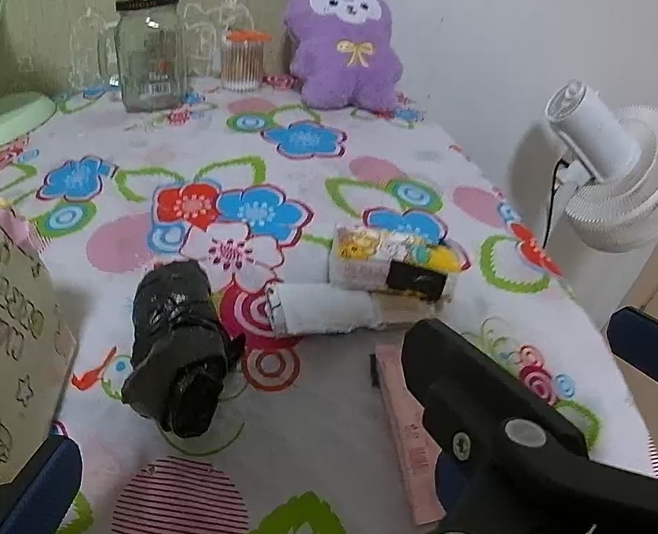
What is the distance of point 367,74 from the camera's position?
476 mm

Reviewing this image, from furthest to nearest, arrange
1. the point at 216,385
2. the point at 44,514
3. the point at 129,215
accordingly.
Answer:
the point at 129,215 > the point at 216,385 > the point at 44,514

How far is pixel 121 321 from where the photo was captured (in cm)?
21.9

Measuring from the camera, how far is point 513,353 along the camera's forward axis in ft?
0.791

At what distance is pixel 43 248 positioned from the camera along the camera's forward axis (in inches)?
10.11

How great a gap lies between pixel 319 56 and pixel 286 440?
1.424ft

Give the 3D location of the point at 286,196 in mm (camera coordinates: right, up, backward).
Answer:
(-32, 55, -332)

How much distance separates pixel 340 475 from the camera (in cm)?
17.3

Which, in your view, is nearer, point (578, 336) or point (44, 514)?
point (44, 514)

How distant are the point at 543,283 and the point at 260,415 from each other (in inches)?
9.13

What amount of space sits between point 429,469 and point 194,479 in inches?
4.08

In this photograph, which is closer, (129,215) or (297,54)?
(129,215)

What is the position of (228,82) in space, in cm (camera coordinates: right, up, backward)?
(-12.3, 24.7, -52.1)

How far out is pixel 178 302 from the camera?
198mm

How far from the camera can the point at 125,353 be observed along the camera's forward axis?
203 mm

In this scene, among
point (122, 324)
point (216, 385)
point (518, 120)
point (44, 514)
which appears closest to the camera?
point (44, 514)

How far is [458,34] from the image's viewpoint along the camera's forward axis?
1.966ft

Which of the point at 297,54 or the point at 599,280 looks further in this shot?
the point at 599,280

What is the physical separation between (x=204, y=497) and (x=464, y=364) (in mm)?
131

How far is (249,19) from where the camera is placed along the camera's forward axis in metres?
0.533

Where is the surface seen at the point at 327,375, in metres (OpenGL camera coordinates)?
(0.000, -0.055, -0.213)

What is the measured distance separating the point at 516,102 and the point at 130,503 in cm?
80.8

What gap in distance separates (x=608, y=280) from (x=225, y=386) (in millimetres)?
1292
